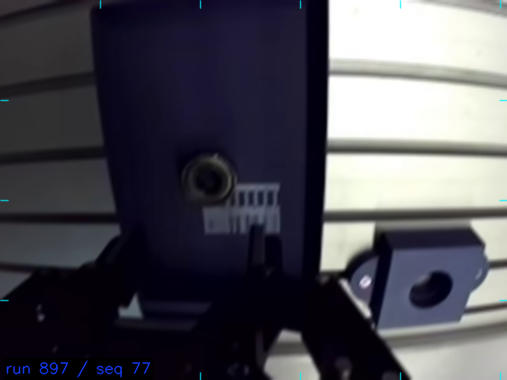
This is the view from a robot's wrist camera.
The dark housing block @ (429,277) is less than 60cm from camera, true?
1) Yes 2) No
1)
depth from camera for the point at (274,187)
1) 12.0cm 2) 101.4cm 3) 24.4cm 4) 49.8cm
3)
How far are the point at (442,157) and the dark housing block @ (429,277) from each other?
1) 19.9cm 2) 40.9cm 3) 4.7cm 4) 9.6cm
4)
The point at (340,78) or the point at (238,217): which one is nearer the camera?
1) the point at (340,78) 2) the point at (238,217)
1)
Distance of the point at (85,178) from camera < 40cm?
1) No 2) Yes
2)
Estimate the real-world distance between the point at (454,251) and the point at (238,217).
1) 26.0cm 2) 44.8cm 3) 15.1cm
3)
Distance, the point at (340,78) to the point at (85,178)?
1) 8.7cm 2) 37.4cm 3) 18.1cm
3)
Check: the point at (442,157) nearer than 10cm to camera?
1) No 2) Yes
1)
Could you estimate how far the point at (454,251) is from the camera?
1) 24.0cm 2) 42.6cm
1)
